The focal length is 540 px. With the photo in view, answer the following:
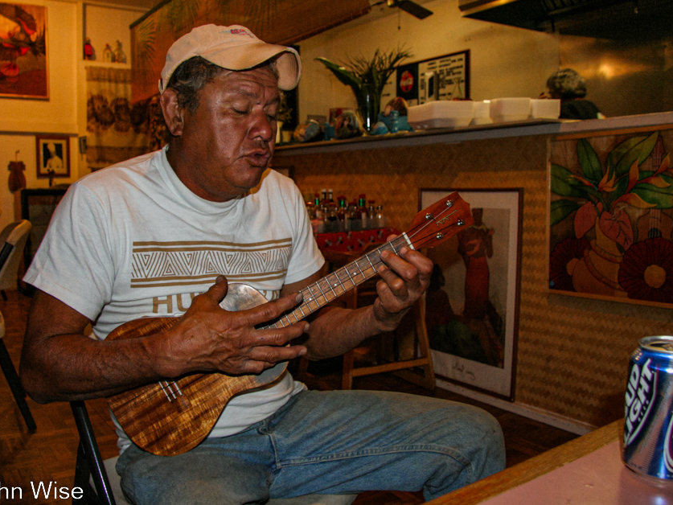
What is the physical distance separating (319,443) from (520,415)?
2.00m

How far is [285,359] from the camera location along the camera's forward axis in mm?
1147

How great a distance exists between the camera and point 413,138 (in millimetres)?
3290

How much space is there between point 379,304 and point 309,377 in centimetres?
239

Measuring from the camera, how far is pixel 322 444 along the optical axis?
1255 millimetres

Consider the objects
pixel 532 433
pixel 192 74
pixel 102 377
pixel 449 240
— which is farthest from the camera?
pixel 449 240

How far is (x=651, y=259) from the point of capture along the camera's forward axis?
7.66ft

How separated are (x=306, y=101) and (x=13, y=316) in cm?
437

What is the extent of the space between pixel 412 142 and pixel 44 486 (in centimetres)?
262

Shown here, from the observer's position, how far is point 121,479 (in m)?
1.16

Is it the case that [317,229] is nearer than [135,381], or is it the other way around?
[135,381]

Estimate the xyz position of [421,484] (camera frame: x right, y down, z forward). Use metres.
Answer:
(0.19, 0.53, 1.23)

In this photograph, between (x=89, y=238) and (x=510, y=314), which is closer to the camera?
(x=89, y=238)

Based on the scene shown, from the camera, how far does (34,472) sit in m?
2.35

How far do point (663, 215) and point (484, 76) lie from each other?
12.1 ft

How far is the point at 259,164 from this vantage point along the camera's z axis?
134 centimetres

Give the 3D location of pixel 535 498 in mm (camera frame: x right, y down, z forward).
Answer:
(249, 308, 677)

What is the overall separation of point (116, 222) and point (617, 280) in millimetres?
2176

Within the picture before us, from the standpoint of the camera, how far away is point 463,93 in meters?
5.70

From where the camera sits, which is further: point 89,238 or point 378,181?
point 378,181

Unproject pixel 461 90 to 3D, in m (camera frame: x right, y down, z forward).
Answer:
(1.33, -1.73, 5.74)

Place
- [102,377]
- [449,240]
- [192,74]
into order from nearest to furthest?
1. [102,377]
2. [192,74]
3. [449,240]

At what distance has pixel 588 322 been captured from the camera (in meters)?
2.61
